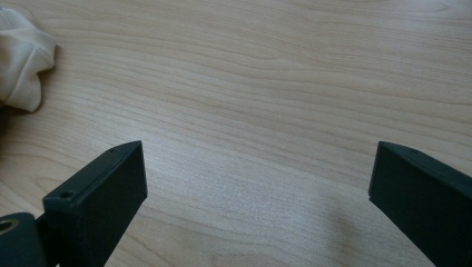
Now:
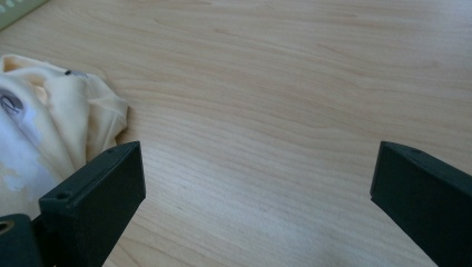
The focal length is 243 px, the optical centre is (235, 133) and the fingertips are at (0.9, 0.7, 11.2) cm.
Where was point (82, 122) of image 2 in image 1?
out of view
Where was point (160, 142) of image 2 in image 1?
[93, 81]
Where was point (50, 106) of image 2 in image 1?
out of view
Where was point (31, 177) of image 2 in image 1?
out of view
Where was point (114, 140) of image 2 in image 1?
[36, 77]
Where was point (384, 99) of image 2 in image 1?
[335, 31]
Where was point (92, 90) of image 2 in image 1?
[7, 22]
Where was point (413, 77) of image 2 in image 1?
[365, 10]
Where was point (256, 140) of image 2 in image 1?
[199, 73]
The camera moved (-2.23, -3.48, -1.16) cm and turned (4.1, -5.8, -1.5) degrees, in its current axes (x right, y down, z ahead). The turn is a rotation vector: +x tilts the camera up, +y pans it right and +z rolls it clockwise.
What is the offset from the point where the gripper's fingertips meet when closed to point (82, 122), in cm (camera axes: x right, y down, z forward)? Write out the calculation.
In image 1: out of view, so can't triangulate
Estimated depth ≈ 16.4 cm
Right of the camera = (x - centre x) · depth / focal length = (82 - 235) · 16.4 / 243 = -10.3 cm
Down from the camera = (y - centre y) · depth / focal length = (122 - 133) · 16.4 / 243 = -0.7 cm
Offset = (right, down, depth) - fingertips = (-10.3, -0.7, 16.4) - (0.9, 0.7, 11.2) = (-11.2, -1.4, 5.2) cm
Between the fingers? no
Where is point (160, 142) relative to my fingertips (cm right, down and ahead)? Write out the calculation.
In image 1: (93, 81)
Lens distortion: small
With the camera's turn undone = (93, 81) rotated by (-4.1, 5.8, 1.5) degrees = (127, 98)
Disparity in y = 98 - 142 = -44 px
Pixels from centre = 98 - 133 = -35 px
Depth = (focal length · move down - pixels from centre · move ahead) / disparity = (243 · (-3.48) - (-35) · (-1.16)) / (-44) = (-845.64 - 40.6) / (-44) = -886.24 / (-44) = 20.1 cm
Right of the camera = (x - centre x) · depth / focal length = (160 - 235) · 20.1 / 243 = -6.2 cm
Down from the camera = (y - centre y) · depth / focal length = (142 - 133) · 20.1 / 243 = 0.7 cm
Offset = (right, down, depth) - fingertips = (-6.2, 0.7, 20.1) - (0.9, 0.7, 11.2) = (-7.1, 0.0, 8.9) cm
Between the fingers? no
